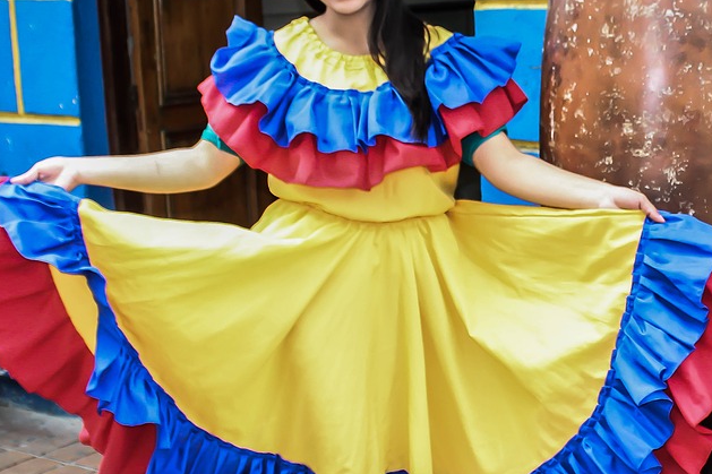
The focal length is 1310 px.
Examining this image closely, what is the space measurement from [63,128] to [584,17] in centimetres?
250

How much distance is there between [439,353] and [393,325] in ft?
0.37

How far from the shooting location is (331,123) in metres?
2.69

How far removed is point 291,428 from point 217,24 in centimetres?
243

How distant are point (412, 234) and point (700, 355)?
66cm

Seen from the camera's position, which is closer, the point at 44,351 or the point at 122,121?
the point at 44,351

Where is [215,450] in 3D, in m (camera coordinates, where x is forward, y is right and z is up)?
(2.79, -0.29, -0.45)

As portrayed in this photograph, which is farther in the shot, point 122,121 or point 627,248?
point 122,121

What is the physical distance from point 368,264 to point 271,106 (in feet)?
1.24

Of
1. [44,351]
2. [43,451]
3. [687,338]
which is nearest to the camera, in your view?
[687,338]

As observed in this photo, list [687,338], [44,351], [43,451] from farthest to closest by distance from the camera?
1. [43,451]
2. [44,351]
3. [687,338]

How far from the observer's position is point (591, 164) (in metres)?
2.68

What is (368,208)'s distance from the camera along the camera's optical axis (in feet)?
9.02

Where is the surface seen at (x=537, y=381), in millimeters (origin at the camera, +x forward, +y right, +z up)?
(2571, 358, -287)

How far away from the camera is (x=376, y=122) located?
266 cm

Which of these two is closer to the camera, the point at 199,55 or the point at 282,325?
the point at 282,325

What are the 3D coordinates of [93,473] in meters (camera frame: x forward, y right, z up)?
(4.28, -0.83, -0.76)

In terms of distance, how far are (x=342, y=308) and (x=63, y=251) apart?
1.86 feet

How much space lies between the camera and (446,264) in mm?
2743

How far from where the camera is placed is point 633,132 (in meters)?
2.61

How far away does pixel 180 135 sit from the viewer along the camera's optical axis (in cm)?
479

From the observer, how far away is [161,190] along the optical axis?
2930 millimetres

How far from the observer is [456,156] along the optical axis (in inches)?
109
